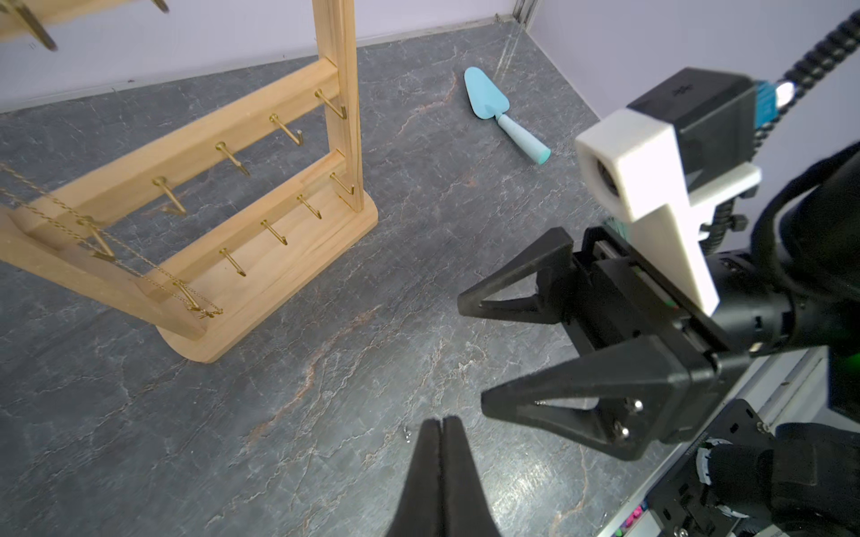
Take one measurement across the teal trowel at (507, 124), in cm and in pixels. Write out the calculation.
Physical size ≈ 19.5 cm
Opposite edges: (464, 76), (542, 163)
Size in the image = √((542 - 464)² + (163 - 76)²) = 117 px
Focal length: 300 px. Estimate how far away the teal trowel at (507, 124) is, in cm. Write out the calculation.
Depth = focal length × physical size / size in the image = 300 × 19.5 / 117 = 50.0 cm
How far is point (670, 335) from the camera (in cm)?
11.7
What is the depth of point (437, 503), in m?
0.065
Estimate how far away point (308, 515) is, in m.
0.272
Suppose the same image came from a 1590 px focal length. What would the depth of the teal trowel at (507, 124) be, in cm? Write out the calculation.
Depth = focal length × physical size / size in the image = 1590 × 19.5 / 117 = 265.0 cm
